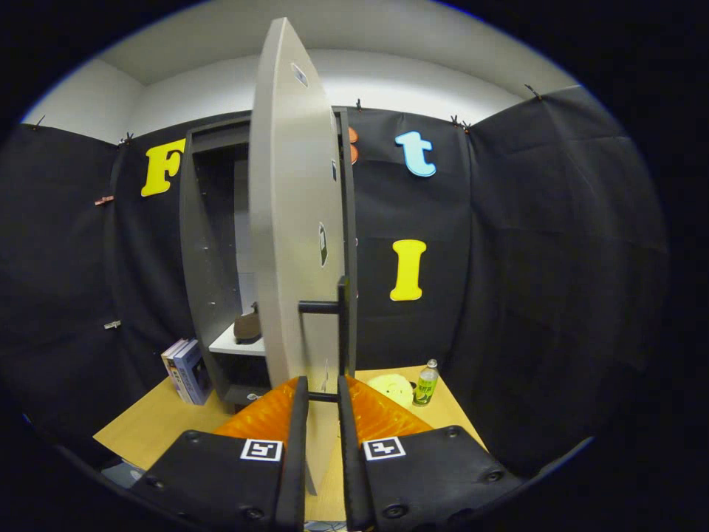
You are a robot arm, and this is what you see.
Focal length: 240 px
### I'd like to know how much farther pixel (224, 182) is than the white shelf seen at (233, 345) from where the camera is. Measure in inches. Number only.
3.3

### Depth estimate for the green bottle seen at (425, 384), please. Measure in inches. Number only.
22.6

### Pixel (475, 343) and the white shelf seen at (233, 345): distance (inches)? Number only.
40.2

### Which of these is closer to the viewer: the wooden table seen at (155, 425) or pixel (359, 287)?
wooden table seen at (155, 425)

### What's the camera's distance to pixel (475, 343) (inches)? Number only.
39.2

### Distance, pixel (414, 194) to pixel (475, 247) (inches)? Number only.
15.1

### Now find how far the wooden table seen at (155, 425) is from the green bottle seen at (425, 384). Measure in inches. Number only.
33.9

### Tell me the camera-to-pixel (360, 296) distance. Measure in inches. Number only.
38.7

